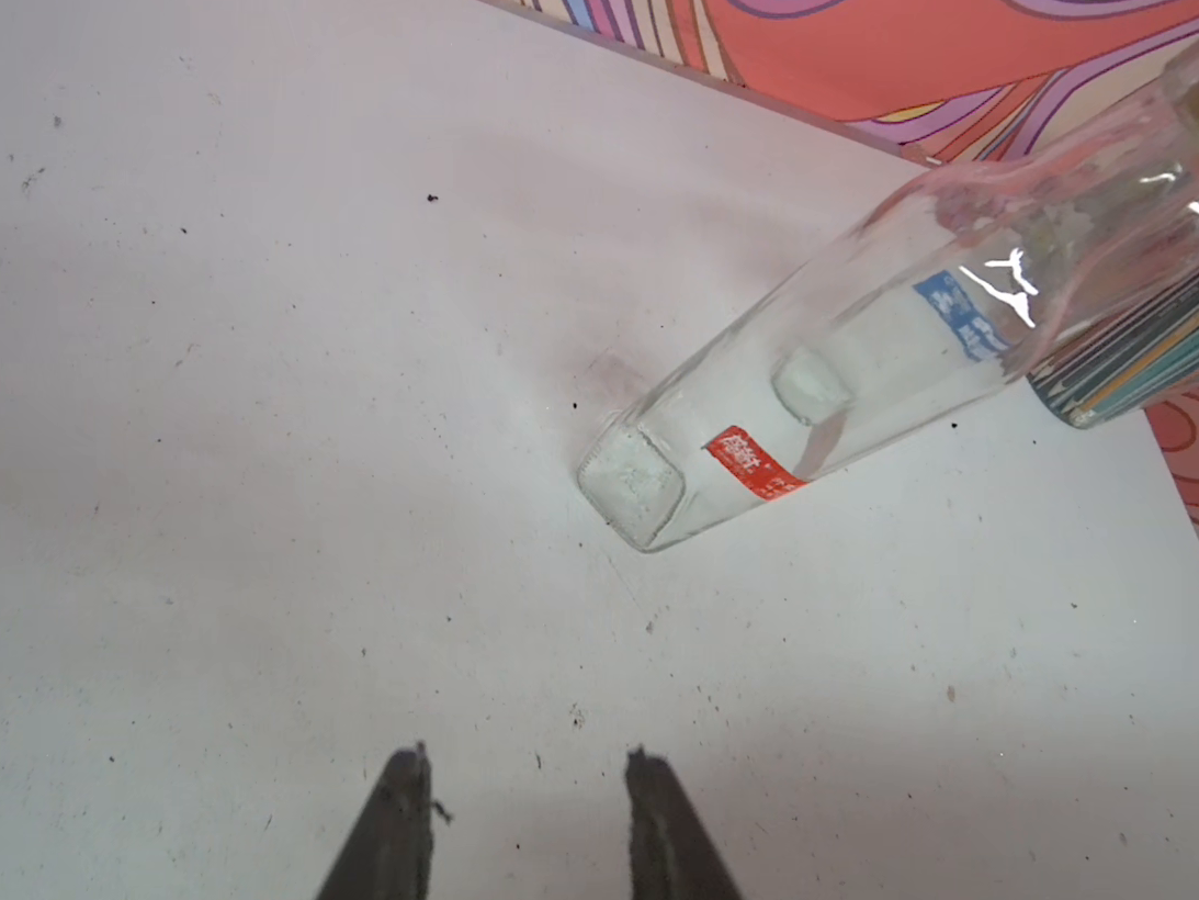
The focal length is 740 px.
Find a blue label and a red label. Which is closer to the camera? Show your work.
Blue label: pixel (942, 291), depth ≈ 19.9 cm
Red label: pixel (737, 451), depth ≈ 26.5 cm
Depths: 19.9 < 26.5
Answer: blue label
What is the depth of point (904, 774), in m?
0.356
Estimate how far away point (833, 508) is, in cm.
40.9
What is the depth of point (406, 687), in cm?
27.8
